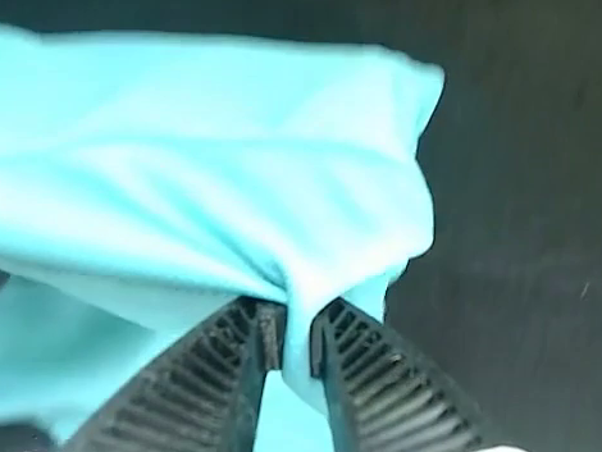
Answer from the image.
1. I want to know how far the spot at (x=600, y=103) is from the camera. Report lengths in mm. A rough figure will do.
About 260 millimetres from the camera.
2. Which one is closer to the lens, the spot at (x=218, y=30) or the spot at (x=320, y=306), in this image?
Going with the spot at (x=320, y=306).
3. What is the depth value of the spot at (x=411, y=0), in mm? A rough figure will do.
Its depth is about 253 millimetres.
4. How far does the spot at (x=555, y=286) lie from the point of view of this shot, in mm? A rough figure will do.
I'd estimate 270 millimetres.
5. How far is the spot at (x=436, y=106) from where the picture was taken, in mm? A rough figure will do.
Roughly 260 millimetres.
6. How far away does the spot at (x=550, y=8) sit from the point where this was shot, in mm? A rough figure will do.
About 254 millimetres.
